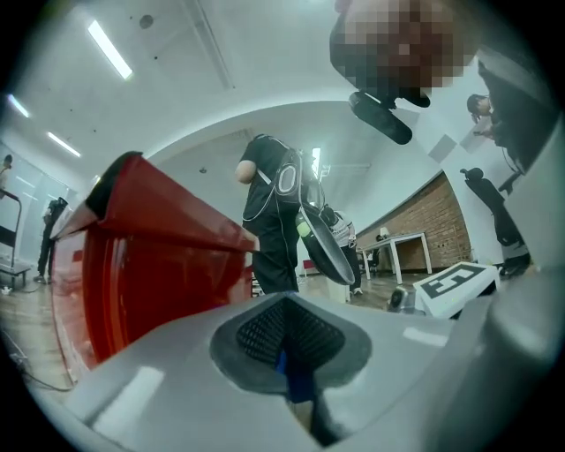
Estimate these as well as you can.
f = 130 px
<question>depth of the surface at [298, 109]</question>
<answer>About 120.6 centimetres from the camera.</answer>
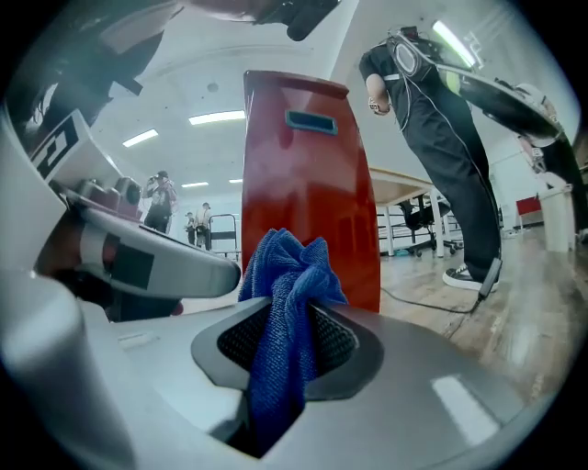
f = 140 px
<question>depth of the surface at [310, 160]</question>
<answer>About 18.0 centimetres from the camera.</answer>
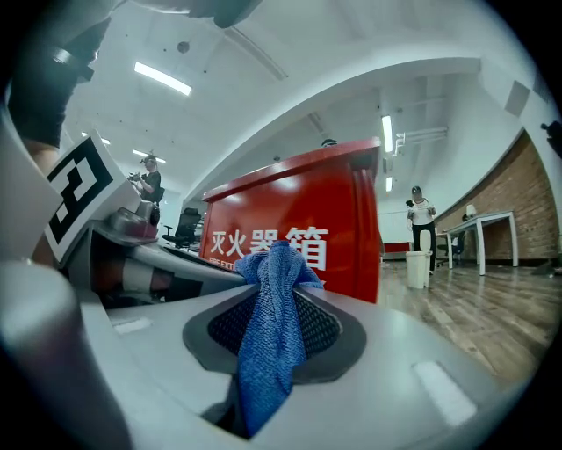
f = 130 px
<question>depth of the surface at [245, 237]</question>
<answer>About 19.5 centimetres from the camera.</answer>
